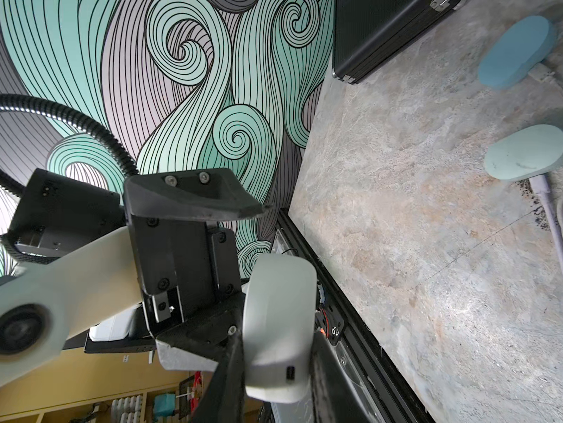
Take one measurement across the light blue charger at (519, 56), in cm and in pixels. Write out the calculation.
Actual span ≈ 4.4 cm
Opposite edges: (501, 36), (530, 68)
Apparent span = √((530 - 501)² + (68 - 36)²) = 43 px
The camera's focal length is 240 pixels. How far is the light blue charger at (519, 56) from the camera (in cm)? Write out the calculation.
Depth = focal length · actual span / apparent span = 240 · 4.4 / 43 = 24.6 cm
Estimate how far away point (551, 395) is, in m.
0.21
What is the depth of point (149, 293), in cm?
14.9
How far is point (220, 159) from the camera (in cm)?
64.8
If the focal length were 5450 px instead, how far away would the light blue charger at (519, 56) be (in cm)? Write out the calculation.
Depth = focal length · actual span / apparent span = 5450 · 4.4 / 43 = 557.7 cm
